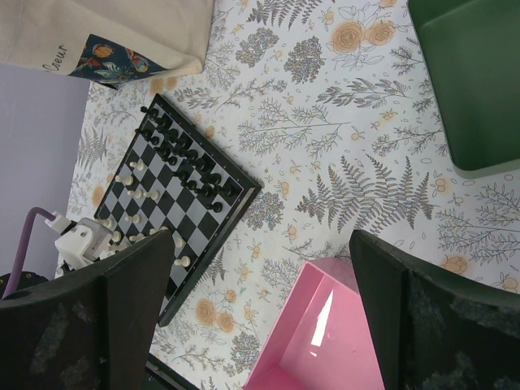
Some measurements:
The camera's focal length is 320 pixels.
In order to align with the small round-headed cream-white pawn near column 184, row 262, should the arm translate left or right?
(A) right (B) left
(B) left
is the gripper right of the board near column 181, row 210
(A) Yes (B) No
(A) Yes
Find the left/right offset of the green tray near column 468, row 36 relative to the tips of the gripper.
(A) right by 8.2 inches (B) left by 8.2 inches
(A) right by 8.2 inches
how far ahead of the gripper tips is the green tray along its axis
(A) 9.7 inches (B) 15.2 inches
(A) 9.7 inches
